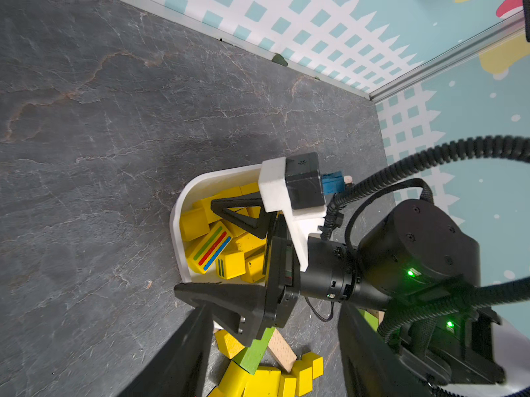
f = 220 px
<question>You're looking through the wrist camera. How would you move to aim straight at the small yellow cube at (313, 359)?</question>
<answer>6.6 cm right and 30.4 cm down.</answer>
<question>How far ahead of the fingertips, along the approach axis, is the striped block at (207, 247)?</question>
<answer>15.0 cm.</answer>
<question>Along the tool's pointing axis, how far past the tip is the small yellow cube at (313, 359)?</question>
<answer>14.7 cm.</answer>
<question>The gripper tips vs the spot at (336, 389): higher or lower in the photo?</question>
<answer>Higher.</answer>
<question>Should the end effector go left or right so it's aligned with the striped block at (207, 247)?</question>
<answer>Left.</answer>
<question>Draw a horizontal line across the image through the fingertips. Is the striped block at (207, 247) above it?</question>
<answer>Yes.</answer>
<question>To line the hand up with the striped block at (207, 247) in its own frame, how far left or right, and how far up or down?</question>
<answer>7.9 cm left and 8.9 cm down.</answer>
